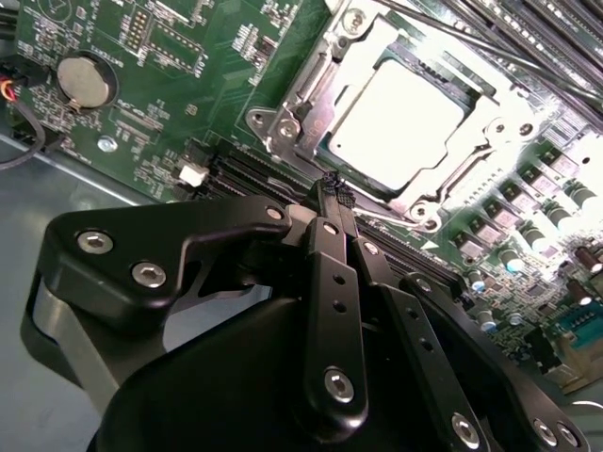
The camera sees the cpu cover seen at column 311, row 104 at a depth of 14.4 cm.
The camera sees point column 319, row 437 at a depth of 6.1 cm.
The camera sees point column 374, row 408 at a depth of 7.1 cm.
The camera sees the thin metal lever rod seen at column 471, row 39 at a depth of 13.2 cm.
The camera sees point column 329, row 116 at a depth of 14.5 cm.
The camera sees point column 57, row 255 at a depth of 6.8 cm.
